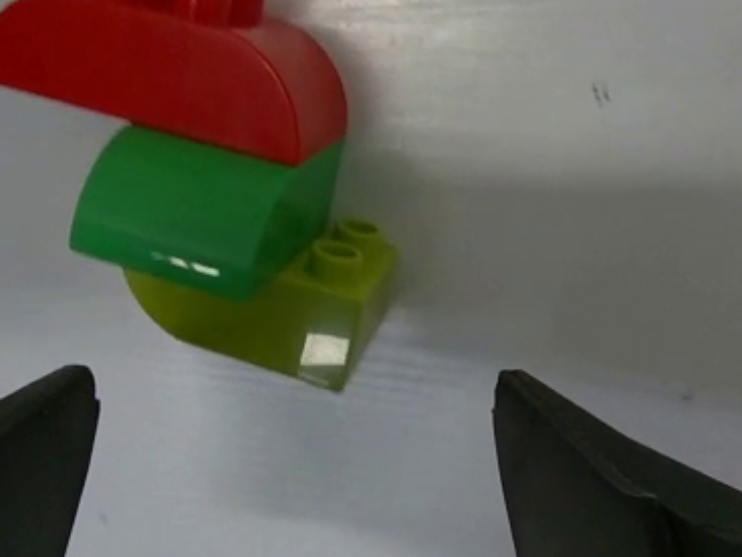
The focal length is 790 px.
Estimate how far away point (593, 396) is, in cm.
16.2
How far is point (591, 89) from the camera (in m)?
0.14
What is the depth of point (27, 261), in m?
0.19
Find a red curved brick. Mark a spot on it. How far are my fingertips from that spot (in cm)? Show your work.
Where the fingertips would meet: at (291, 388), depth: about 14.9 cm
Red curved brick: at (158, 51), depth: about 13.2 cm
Ahead = object depth - fingertip depth = 13.2 - 14.9 = -1.7 cm
Right of the fingertips: about -2.2 cm
Down from the fingertips: about -5.8 cm
Distance = sqrt(ahead^2 + right^2 + down^2) = sqrt((-1.7)^2 + (-2.2)^2 + (-5.8)^2) = 6.4 cm
